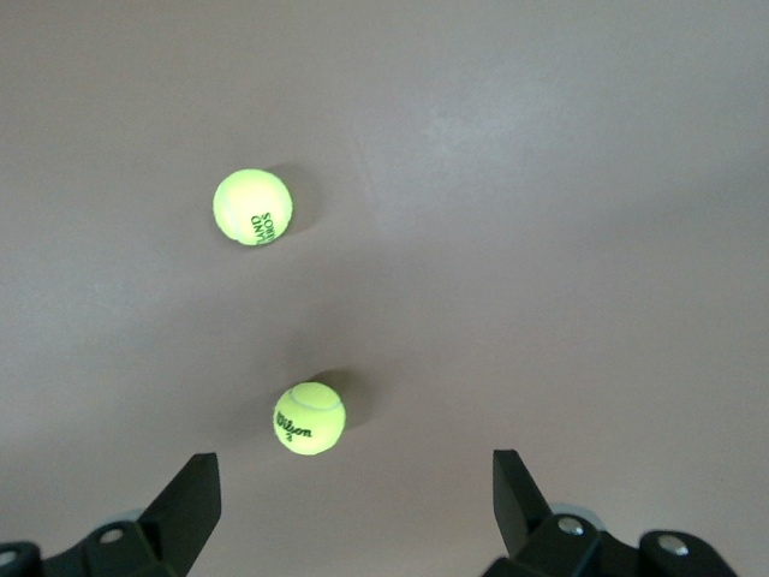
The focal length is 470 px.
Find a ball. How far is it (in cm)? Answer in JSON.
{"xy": [252, 198], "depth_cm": 38.6}
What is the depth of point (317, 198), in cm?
44.7
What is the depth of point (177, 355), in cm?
47.4
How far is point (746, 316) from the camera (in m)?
0.467
